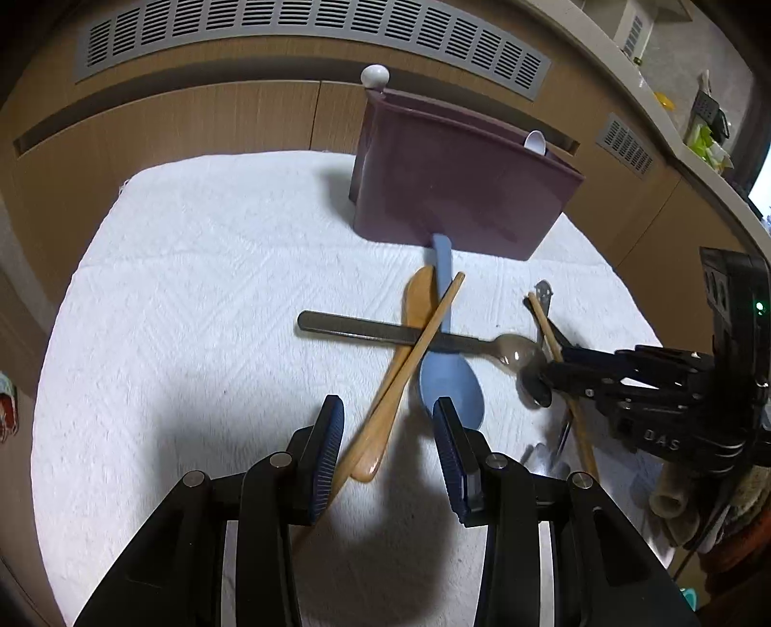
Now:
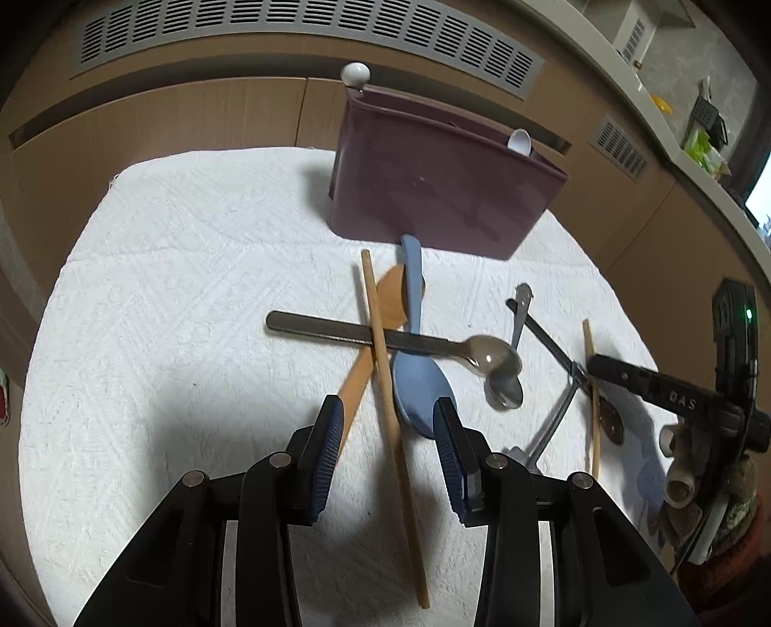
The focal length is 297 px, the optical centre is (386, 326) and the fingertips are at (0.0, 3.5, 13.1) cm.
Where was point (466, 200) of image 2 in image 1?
[486, 201]
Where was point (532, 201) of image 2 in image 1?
[549, 202]
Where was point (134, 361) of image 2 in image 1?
[156, 369]
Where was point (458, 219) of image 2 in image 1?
[478, 220]
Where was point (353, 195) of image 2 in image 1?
[379, 197]
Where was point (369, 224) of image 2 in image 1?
[394, 226]
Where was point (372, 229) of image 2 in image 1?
[396, 232]
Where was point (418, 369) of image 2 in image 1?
[446, 369]
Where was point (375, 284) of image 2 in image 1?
[404, 285]
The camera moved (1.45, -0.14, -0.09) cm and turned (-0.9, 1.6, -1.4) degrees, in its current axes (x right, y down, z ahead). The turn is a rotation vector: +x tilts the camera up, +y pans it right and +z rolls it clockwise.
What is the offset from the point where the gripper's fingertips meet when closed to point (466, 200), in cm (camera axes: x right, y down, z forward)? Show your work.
Same point in image 1: (486, 201)
Lens distortion: too large to triangulate
Depth ≈ 20.6 cm
Right of the camera ≈ 6.1 cm
Down from the camera ≈ -9.6 cm
Offset = (right, down, depth) − fingertips = (6.1, -9.6, 20.6) − (0.0, 3.5, 13.1) = (6.1, -13.1, 7.5) cm
If I closed now, would that point be between the fingertips? no
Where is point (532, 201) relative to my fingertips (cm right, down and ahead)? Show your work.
Same point in image 1: (549, 202)
Lens distortion: too large to triangulate
Depth ≈ 21.3 cm
Right of the camera ≈ 12.3 cm
Down from the camera ≈ -10.5 cm
Offset = (right, down, depth) − fingertips = (12.3, -10.5, 21.3) − (0.0, 3.5, 13.1) = (12.3, -14.0, 8.2) cm
If I closed now, would that point be between the fingertips? no
